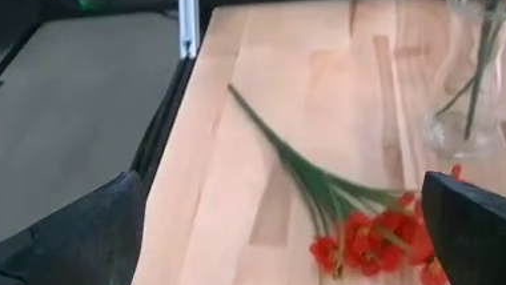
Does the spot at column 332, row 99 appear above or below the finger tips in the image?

Above.

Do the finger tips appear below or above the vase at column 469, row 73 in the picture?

Below.

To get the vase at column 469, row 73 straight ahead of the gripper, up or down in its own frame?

Down.

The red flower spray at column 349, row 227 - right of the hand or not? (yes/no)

Yes.

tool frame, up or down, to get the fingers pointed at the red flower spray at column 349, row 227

Down.

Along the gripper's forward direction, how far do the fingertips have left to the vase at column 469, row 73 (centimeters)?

22.3 centimeters.

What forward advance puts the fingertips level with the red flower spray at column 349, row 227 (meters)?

0.160 meters.

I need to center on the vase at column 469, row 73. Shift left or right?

Right.

